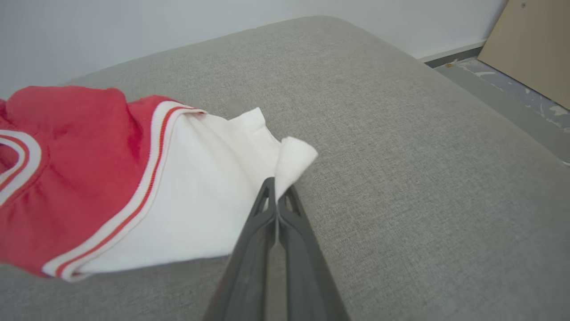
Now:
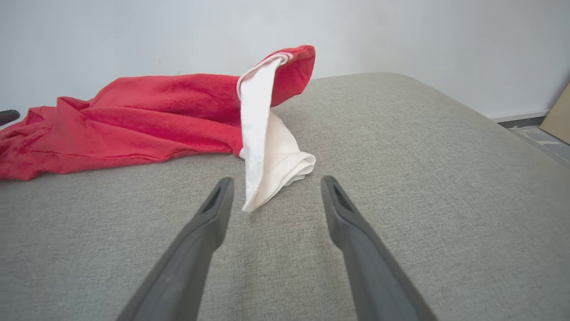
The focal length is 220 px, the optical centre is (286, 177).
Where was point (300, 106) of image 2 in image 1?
[208, 73]
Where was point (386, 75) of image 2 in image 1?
[315, 20]
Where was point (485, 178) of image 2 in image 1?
[407, 139]
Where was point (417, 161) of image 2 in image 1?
[335, 129]
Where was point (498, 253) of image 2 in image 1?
[414, 231]
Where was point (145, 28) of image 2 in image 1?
out of view
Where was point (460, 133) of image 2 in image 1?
[385, 85]
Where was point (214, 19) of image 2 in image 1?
out of view
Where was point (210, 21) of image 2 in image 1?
out of view
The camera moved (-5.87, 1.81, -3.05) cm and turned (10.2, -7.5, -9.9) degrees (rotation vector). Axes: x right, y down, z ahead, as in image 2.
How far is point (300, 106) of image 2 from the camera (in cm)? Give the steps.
Same point in image 1: (208, 73)
Lens distortion: small
With the camera's turn undone = (208, 73) rotated by (-10.2, 7.5, 9.9) degrees = (257, 112)
Shift in x = 257 - 300 = -43 px
Pixels from centre = 257 - 286 = -29 px
Depth = (focal length · move right - pixels from centre · move ahead) / shift = (220 · (-5.87) - (-29) · (-3.05)) / (-43) = (-1291.4 - 88.45) / (-43) = -1379.85 / (-43) = 32.1 cm
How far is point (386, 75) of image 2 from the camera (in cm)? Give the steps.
Same point in image 1: (315, 20)
Lens distortion: small
With the camera's turn undone = (315, 20) rotated by (-10.2, 7.5, 9.9) degrees = (362, 78)
Shift in x = 362 - 386 = -24 px
Pixels from centre = 362 - 286 = 76 px
Depth = (focal length · move right - pixels from centre · move ahead) / shift = (220 · (-5.87) - 76 · (-3.05)) / (-24) = (-1291.4 - (-231.8)) / (-24) = -1059.6 / (-24) = 44.1 cm
